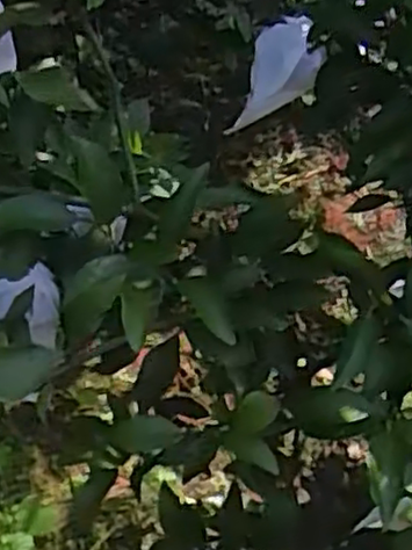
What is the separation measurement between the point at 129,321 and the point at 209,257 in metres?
0.11

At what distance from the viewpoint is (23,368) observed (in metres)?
0.57

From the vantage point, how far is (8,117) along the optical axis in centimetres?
60.8

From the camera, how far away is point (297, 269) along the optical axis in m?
0.71

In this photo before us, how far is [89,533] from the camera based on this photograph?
1.20 meters

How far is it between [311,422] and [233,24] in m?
0.50

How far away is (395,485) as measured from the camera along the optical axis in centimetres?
66.3

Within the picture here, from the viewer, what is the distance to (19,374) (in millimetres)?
566

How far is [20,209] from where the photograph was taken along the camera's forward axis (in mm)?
598

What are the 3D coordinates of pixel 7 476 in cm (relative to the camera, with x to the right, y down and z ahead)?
(-30.4, 30.9, 122.1)

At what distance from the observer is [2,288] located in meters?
0.75

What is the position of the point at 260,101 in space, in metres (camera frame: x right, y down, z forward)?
(0.062, -0.196, 0.910)

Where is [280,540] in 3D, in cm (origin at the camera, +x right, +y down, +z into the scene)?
(8.0, 28.5, 85.5)

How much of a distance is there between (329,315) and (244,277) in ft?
0.32

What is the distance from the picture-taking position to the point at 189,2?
3.083 ft
